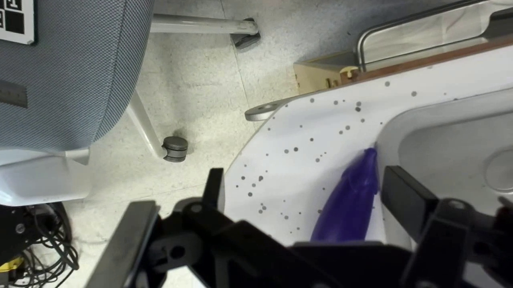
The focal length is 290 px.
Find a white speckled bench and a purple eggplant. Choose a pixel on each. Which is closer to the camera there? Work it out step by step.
White speckled bench: at (276, 168), depth ~ 21.0 cm
Purple eggplant: at (348, 200), depth ~ 17.9 cm
Comparison: 17.9 < 21.0
Answer: purple eggplant
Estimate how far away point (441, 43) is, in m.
0.300
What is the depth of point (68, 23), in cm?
29.9
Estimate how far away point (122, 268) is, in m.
0.079
